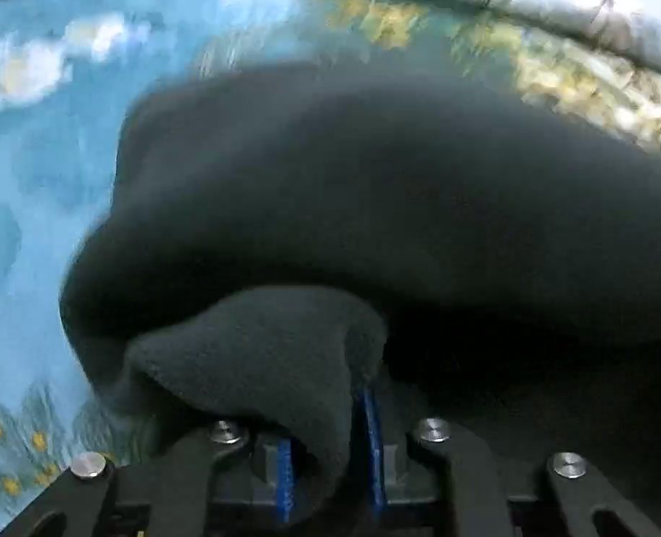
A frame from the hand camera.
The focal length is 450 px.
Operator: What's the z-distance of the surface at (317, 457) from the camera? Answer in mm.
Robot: Around 84 mm.
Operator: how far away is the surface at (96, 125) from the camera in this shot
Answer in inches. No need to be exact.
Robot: 10 in from the camera.
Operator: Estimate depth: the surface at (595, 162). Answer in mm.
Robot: Roughly 93 mm from the viewpoint.
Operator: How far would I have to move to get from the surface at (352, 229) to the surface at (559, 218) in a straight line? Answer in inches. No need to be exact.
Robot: Roughly 2 in in a straight line.
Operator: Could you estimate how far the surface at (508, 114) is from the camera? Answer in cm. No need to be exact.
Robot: 9 cm.
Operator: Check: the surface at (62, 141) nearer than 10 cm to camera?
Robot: No.
